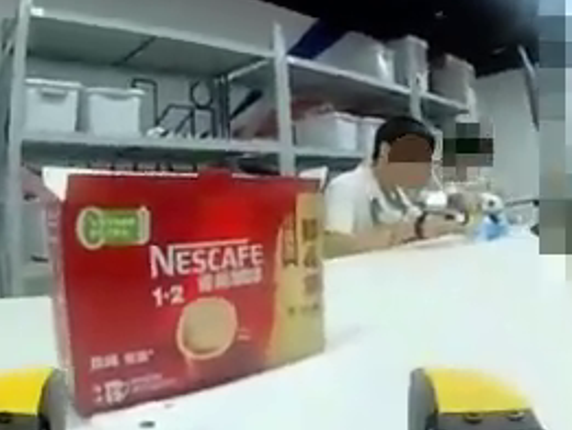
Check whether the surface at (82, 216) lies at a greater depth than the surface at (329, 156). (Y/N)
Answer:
N
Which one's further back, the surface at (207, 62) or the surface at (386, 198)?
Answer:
the surface at (207, 62)
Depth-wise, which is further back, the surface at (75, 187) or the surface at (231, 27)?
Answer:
the surface at (231, 27)
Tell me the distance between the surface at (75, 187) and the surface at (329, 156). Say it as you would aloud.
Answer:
two hundred seventy-one centimetres
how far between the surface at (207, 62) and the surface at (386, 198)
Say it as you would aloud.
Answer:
one hundred fifty-seven centimetres
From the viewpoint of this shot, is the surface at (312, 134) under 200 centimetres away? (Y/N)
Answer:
N
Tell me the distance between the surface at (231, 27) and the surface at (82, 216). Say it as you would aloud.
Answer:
three hundred nineteen centimetres
